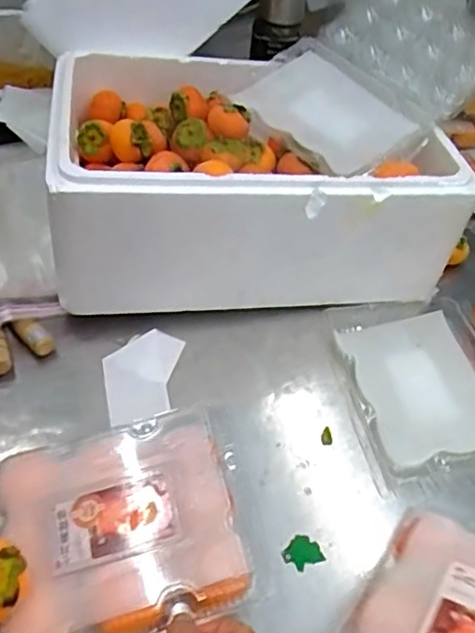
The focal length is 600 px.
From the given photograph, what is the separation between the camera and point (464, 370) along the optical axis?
69.0 centimetres

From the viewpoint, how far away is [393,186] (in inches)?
24.67

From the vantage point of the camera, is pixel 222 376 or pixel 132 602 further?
pixel 222 376

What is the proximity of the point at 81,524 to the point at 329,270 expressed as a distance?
376 mm

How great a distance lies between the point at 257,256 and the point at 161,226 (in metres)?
0.120

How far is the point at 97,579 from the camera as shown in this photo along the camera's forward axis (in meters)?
0.470

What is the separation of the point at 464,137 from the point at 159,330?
63.3cm

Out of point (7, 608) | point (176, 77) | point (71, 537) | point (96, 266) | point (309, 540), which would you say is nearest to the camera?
point (7, 608)

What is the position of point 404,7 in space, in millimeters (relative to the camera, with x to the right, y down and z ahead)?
(220, -407, 760)

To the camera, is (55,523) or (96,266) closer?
(55,523)

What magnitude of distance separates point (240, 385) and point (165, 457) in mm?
179

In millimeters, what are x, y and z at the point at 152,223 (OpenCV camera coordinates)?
(-83, -92, 588)

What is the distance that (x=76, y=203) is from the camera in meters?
0.561

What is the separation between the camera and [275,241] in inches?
25.42

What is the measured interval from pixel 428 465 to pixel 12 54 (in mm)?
863

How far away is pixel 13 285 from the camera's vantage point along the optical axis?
0.718 metres

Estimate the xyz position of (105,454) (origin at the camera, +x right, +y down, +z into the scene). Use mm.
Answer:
(-113, 117, 526)

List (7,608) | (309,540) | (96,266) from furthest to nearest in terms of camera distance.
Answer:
(96,266)
(309,540)
(7,608)

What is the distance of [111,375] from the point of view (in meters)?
0.665

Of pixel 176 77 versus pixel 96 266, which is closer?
pixel 96 266

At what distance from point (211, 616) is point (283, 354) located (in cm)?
30.5

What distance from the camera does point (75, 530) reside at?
49.0 cm

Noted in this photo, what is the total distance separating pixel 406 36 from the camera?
0.758 meters
